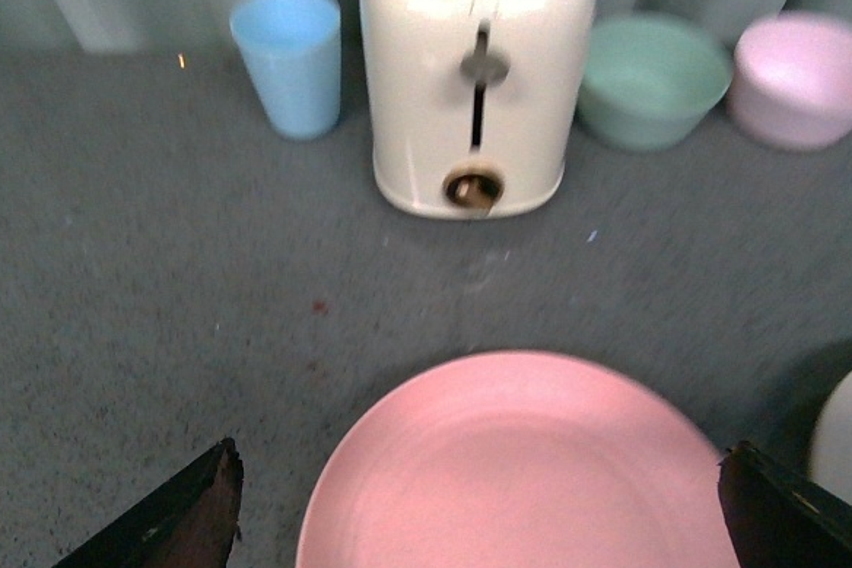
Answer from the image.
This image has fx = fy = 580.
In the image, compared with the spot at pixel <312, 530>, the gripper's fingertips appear higher.
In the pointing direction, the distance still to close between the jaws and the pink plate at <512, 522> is 14.2 cm.
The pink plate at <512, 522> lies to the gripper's right.
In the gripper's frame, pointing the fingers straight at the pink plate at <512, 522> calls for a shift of 3.7 cm right and 16.9 cm down.
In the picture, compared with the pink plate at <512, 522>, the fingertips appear higher.
